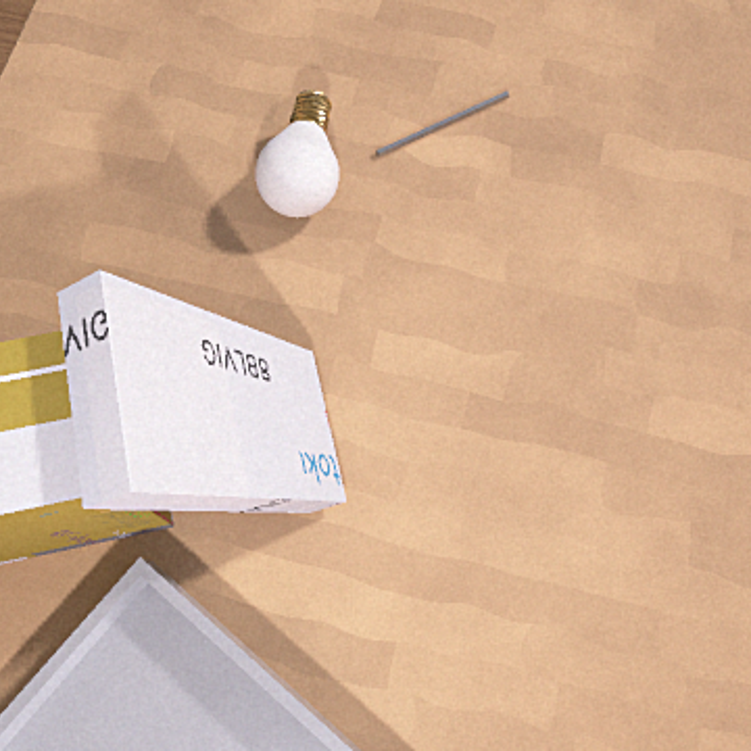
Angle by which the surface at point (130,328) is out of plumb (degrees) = 31
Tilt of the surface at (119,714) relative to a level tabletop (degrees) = 0
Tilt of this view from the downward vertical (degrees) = 19
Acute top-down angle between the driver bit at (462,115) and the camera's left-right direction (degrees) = 29
